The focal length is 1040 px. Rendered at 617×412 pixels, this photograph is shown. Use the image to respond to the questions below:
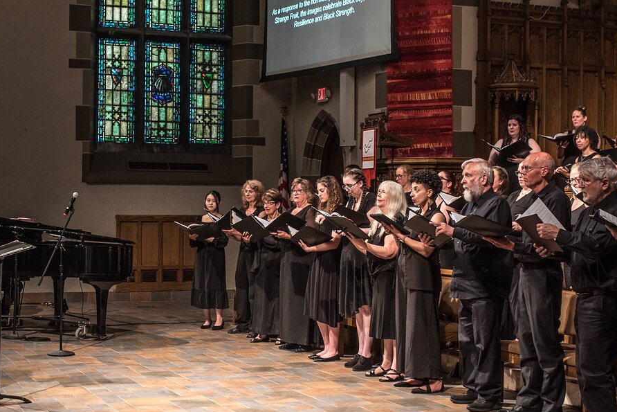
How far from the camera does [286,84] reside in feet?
45.9

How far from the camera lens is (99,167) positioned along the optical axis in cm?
1333

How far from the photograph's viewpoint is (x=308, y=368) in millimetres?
8071

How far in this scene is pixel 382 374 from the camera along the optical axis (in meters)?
7.68

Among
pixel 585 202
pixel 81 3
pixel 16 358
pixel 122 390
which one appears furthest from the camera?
pixel 81 3

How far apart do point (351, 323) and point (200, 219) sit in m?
5.57

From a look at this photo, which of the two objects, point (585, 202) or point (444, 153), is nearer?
point (585, 202)

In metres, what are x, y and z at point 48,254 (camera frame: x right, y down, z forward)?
(-2.37, 0.44, 9.35)

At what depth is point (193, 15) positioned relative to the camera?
1410 centimetres

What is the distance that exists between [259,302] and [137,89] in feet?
16.9

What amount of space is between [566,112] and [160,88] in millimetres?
5261

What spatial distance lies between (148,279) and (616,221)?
360 inches

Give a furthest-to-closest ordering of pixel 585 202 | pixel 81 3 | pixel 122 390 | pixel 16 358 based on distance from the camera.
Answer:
pixel 81 3
pixel 16 358
pixel 122 390
pixel 585 202

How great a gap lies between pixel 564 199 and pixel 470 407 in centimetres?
142

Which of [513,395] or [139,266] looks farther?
[139,266]

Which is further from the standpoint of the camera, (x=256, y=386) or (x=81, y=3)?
(x=81, y=3)

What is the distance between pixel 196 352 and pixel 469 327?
2.93m

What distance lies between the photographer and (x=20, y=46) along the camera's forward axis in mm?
12726

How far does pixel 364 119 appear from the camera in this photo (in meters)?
12.0

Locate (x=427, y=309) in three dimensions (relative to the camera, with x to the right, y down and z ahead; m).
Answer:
(0.80, 0.70, 7.13)

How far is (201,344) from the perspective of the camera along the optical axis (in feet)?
30.8

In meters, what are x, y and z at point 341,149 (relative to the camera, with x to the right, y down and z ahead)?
(0.41, -0.72, 13.37)

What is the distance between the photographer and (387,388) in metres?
7.26
